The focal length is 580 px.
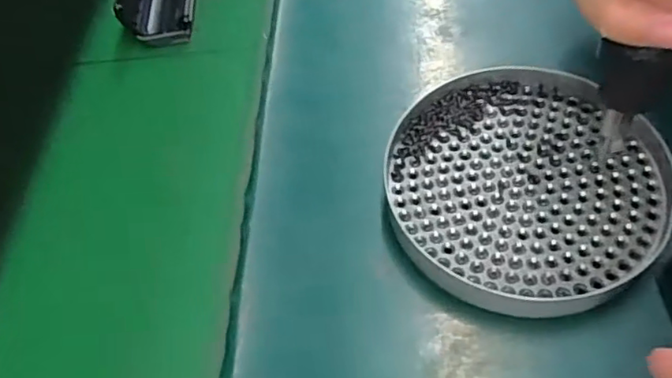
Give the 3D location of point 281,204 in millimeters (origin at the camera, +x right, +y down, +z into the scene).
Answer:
(-26, 7, 275)

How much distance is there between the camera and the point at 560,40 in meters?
0.317

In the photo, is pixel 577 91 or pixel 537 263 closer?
pixel 537 263

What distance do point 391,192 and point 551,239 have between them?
6.8 cm

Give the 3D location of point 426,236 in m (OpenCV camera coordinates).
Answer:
(0.038, 0.020, 0.251)

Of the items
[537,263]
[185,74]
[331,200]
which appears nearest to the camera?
[537,263]

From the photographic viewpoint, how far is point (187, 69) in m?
0.346

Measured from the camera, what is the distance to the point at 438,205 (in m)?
0.258

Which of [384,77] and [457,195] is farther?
[384,77]

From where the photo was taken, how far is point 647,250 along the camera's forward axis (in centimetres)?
23.8

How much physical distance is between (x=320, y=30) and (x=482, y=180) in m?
0.138

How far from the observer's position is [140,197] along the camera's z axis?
0.311 meters

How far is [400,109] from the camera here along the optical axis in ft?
0.982

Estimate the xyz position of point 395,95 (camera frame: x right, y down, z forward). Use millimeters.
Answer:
(31, -49, 304)

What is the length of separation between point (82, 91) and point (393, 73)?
0.192m

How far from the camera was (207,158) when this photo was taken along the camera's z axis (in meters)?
0.317

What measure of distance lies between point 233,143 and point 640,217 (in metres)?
0.196

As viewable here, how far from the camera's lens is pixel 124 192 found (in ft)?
1.019

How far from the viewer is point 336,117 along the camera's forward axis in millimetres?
299

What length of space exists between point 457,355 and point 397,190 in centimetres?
7.4

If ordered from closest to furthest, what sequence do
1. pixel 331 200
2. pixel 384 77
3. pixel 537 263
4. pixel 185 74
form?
pixel 537 263
pixel 331 200
pixel 384 77
pixel 185 74

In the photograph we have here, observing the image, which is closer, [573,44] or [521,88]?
[521,88]

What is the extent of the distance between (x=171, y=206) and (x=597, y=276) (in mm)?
207
